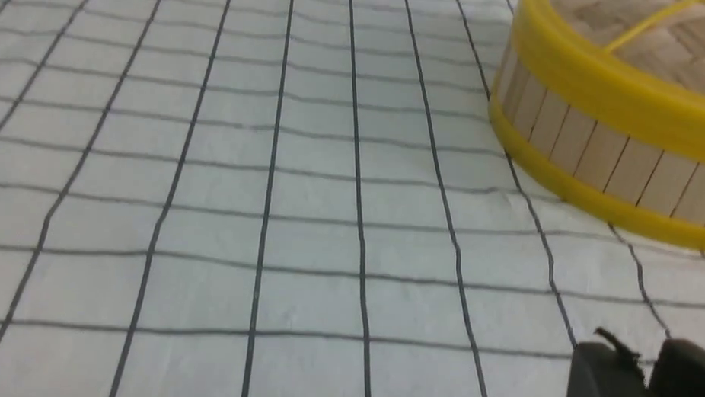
> What's the depth of pixel [262, 321] in this frame (millimetres)? Tell me briefly.
Looks like 288 millimeters.
> Give the depth of the steamer basket at [623, 165] relative to the camera. [millimetres] Answer in a sentence.
I'd say 365 millimeters.
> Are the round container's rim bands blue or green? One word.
Yellow
> How far is it from the spot at [684, 36] over to the steamer basket at [623, 165] (millimetres)? Answer in a sentence.
I'd say 78 millimeters.
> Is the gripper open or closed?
Closed or nearly closed
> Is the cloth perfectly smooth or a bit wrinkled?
The cloth is spread out but slightly wrinkled.
